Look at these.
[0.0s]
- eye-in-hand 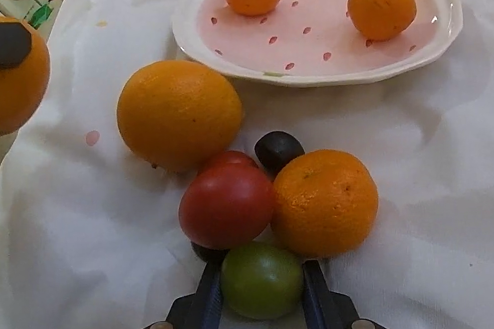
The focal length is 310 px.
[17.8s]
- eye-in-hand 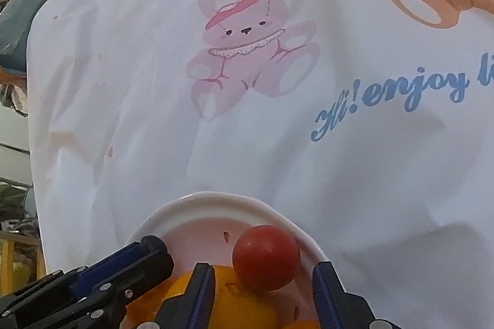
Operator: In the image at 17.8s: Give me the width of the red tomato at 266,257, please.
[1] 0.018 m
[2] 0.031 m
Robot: 2
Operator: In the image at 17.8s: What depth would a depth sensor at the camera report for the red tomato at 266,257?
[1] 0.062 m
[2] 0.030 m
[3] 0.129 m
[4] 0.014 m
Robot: 3
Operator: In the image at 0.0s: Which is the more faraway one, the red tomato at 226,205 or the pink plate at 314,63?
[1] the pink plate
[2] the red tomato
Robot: 1
